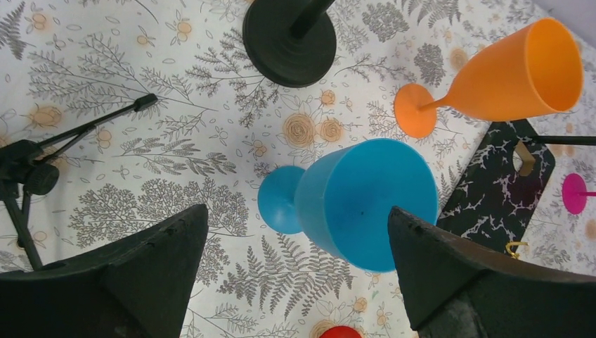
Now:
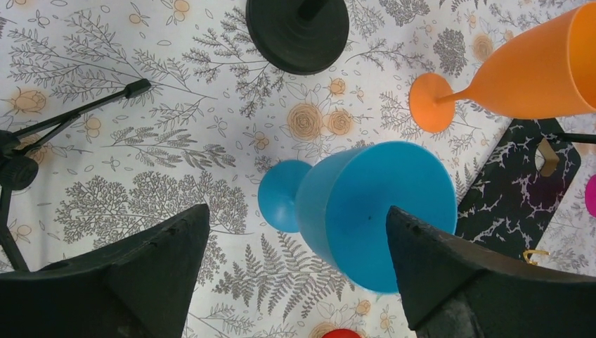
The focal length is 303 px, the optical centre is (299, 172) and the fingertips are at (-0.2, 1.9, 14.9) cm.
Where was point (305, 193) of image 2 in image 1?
[302, 193]
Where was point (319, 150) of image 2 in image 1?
[313, 156]
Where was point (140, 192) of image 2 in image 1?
[148, 198]
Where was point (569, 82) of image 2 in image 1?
[530, 87]
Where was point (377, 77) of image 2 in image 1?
[364, 88]
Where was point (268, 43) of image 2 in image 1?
[263, 59]
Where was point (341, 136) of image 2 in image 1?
[333, 143]
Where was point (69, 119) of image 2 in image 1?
[86, 131]
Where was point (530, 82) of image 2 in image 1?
[499, 87]
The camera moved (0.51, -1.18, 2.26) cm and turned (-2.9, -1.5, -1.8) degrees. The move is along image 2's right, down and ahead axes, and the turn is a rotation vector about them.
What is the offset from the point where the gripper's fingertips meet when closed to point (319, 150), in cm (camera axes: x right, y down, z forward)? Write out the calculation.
In image 1: (313, 156)
Lens distortion: small
Without the rotation = (313, 156) rotated by (2.9, 1.5, 1.8) degrees = (322, 141)
Disparity in y = 141 - 150 = -9 px, too small to triangulate
Depth: about 32.5 cm
Right of the camera = (x - centre x) * depth / focal length = (319 - 299) * 32.5 / 303 = 2.1 cm
Down from the camera = (y - centre y) * depth / focal length = (150 - 172) * 32.5 / 303 = -2.4 cm
From the fingertips = (right, down, depth) - fingertips = (2.1, -2.4, 32.5) - (-0.2, 1.9, 14.9) = (2.3, -4.3, 17.6) cm
Between the fingers? no
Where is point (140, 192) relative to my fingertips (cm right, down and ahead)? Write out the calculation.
In image 1: (148, 198)
Lens distortion: small
Without the rotation = (148, 198) rotated by (2.9, 1.5, 1.8) degrees = (158, 178)
Disparity in x = 158 - 140 = 18 px
Pixels from centre = 158 - 299 = -141 px
Depth = (focal length * move right - pixels from centre * move ahead) / disparity = (303 * 0.51 - (-141) * 2.26) / 18 = (154.53 - (-318.66)) / 18 = 473.19 / 18 = 26.3 cm
Right of the camera = (x - centre x) * depth / focal length = (140 - 299) * 26.3 / 303 = -13.8 cm
Down from the camera = (y - centre y) * depth / focal length = (192 - 172) * 26.3 / 303 = 1.7 cm
From the fingertips = (right, down, depth) - fingertips = (-13.8, 1.7, 26.3) - (-0.2, 1.9, 14.9) = (-13.6, -0.2, 11.4) cm
Between the fingers? no
